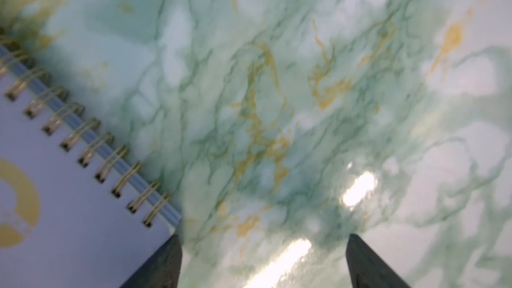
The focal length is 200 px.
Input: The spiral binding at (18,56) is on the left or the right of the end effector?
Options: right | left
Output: left
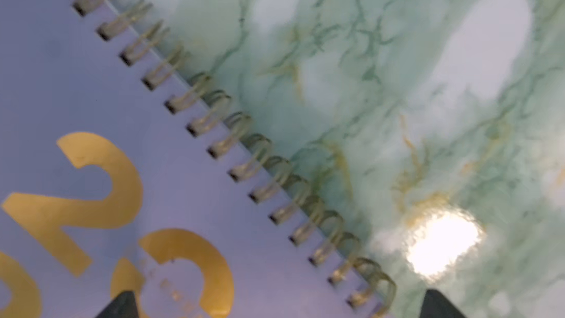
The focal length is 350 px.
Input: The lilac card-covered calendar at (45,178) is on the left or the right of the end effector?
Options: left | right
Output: left
